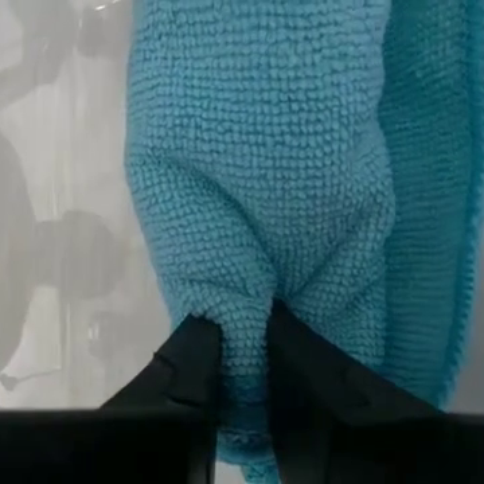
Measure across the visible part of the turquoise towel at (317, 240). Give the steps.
Real size: about 7.0 cm
Edge pixels: (147, 240), (477, 240)
Size in pixels = 477 - 147 = 330 px
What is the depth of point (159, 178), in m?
0.092
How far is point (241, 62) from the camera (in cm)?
8.4
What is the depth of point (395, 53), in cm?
9.3
